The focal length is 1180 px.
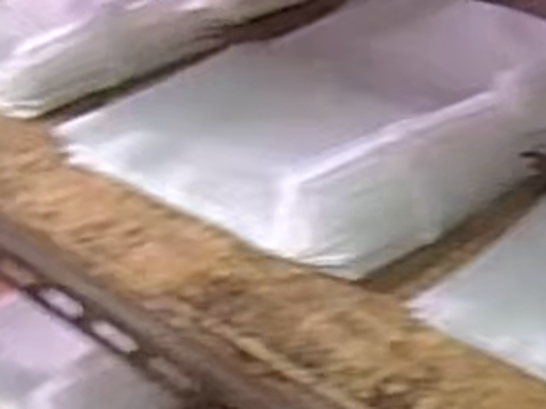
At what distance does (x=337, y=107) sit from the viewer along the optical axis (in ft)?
2.762

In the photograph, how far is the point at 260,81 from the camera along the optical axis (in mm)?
880

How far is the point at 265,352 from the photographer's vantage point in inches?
23.79

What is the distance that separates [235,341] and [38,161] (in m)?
0.245

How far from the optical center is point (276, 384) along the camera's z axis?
1.932 ft

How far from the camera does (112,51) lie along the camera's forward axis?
2.885 feet

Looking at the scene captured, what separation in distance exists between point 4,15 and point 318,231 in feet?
1.592

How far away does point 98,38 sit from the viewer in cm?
87.1

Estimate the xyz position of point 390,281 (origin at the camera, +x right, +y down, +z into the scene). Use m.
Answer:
(0.064, 0.042, 0.646)

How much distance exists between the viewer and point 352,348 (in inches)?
23.54

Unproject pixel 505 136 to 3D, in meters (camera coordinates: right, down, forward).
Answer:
(0.147, -0.043, 0.738)

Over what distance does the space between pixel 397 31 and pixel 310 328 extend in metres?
0.376

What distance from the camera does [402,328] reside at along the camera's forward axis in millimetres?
607

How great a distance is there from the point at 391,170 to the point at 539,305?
0.127m

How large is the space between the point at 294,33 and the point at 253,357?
39.7cm

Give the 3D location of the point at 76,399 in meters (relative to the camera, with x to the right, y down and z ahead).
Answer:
(-0.163, 0.163, 1.012)

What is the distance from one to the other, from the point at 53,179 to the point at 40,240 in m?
0.064

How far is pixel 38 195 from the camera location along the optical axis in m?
0.761
